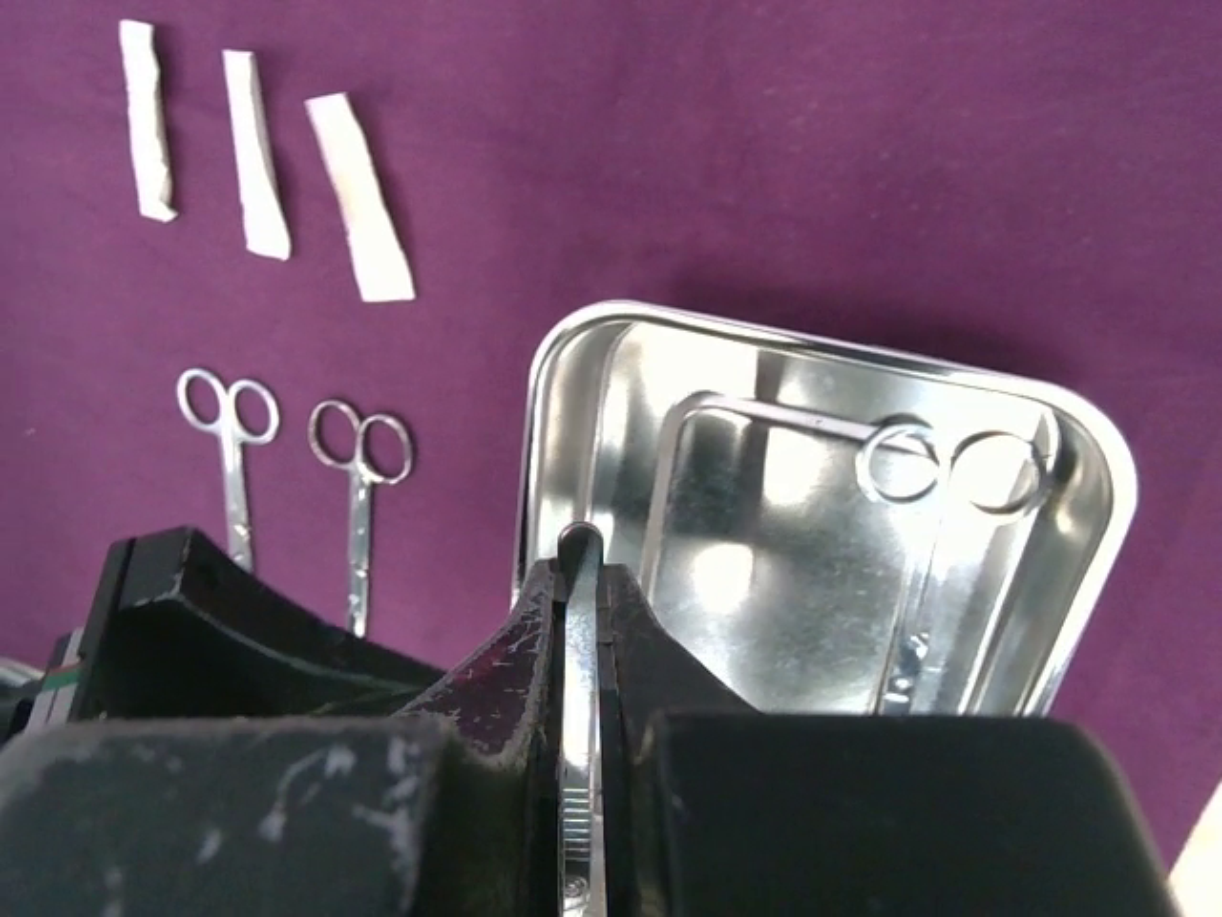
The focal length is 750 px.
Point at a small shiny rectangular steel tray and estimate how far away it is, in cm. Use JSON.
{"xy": [867, 530], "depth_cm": 24.6}
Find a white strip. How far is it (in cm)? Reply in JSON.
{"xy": [379, 262], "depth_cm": 27.4}
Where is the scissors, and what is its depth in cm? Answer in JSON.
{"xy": [226, 428], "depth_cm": 32.8}
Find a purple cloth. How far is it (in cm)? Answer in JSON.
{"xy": [978, 182], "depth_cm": 20.3}
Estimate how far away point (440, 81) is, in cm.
24.5
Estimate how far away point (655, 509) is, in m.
0.270
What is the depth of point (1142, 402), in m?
0.206
